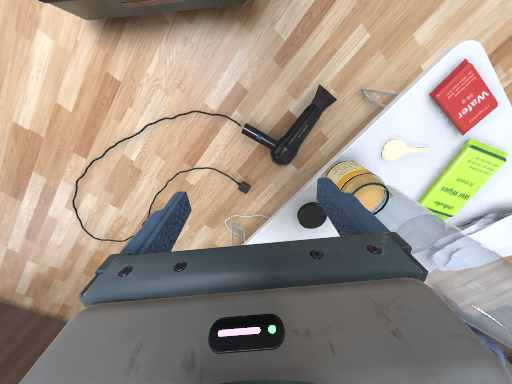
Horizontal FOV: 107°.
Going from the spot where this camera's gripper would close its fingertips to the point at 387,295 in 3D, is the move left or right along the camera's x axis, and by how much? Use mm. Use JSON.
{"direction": "right", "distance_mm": 40}

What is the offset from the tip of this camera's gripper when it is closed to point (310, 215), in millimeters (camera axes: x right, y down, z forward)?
(128, 51, 268)

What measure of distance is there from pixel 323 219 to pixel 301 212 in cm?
5.7

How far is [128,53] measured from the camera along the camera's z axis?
0.547 m

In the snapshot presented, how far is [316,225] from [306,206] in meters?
0.058

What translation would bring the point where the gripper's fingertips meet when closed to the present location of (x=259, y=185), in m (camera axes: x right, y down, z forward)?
(0.017, -0.028, 0.589)

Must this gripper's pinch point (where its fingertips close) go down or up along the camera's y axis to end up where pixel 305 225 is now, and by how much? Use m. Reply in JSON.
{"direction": "down", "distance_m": 0.077}

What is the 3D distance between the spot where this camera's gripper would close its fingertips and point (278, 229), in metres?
0.322

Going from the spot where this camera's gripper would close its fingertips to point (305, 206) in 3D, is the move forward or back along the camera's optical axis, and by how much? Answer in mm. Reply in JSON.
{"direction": "forward", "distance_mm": 263}

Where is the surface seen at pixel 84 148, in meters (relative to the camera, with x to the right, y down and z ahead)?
(-0.609, -0.154, 0.669)

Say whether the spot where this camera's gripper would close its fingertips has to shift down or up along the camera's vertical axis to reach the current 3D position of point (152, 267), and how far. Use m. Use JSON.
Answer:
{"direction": "down", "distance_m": 0.026}

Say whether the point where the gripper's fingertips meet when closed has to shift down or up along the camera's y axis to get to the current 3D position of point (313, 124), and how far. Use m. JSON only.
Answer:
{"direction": "up", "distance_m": 0.213}

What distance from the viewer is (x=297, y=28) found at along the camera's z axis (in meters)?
0.531

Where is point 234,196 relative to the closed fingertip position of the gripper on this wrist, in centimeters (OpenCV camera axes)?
(-8.5, 1.6, 60.9)

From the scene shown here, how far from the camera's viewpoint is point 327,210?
0.461ft

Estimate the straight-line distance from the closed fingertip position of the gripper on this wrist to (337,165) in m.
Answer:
0.266

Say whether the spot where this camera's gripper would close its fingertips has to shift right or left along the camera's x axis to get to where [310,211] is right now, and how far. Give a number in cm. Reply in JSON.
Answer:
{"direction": "right", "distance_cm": 12.6}

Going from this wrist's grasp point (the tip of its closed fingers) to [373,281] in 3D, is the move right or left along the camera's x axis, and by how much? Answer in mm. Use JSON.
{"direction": "right", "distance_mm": 39}

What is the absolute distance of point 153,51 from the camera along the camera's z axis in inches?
21.52

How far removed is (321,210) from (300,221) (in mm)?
54
